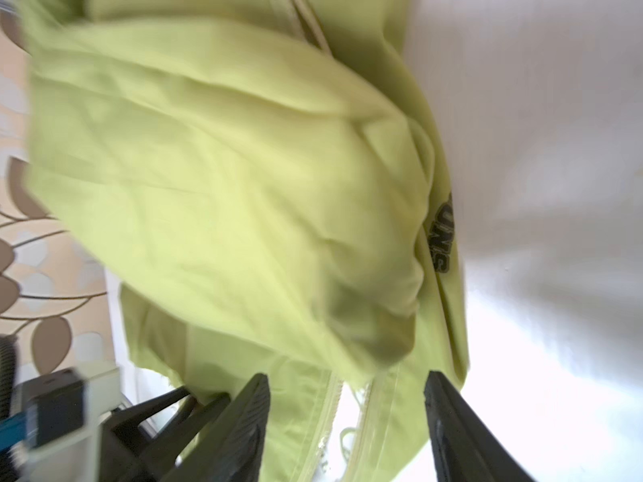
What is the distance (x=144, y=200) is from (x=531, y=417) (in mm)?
207

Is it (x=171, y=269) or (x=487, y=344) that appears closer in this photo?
(x=487, y=344)

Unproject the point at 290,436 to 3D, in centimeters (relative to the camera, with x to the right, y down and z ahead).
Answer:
(-2.2, 13.9, 21.2)

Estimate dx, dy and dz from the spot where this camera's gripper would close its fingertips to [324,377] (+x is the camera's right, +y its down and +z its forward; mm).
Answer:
(-6, 39, 93)

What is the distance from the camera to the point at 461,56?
0.377 ft

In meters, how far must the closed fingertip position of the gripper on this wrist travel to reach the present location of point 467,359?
0.07

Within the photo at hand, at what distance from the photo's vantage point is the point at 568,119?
0.09 meters

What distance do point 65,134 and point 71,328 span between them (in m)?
0.66

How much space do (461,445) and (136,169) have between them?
0.16 m

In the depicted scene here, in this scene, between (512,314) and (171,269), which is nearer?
(512,314)

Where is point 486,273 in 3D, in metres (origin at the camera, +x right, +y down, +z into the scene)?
(0.077, 0.014, 0.119)

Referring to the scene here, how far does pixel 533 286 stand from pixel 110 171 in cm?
21.0

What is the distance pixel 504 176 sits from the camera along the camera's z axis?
10.9 centimetres

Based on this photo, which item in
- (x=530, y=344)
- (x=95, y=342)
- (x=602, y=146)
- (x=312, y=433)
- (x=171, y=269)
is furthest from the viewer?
(x=95, y=342)

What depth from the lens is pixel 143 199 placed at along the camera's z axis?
147 mm

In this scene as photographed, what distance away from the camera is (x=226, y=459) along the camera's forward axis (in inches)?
2.61

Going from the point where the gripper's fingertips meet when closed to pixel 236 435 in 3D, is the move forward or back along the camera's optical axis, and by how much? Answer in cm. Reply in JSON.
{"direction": "back", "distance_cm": 2.4}

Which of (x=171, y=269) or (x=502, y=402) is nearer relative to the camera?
(x=502, y=402)

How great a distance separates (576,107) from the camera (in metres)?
0.09

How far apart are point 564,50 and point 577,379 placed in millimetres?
121

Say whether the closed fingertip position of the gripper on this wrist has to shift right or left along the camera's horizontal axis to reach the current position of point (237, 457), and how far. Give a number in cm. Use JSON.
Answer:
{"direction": "left", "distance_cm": 3.0}

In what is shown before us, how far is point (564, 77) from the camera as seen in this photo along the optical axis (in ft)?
0.30

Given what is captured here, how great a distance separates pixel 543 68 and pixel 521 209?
0.171ft

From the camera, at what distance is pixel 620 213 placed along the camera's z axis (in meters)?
0.09

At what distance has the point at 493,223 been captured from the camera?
0.11m

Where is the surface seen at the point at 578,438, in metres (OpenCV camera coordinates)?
(0.105, 0.076, 0.102)

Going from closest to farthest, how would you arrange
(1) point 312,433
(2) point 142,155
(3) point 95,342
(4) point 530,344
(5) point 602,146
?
(5) point 602,146 → (4) point 530,344 → (2) point 142,155 → (1) point 312,433 → (3) point 95,342
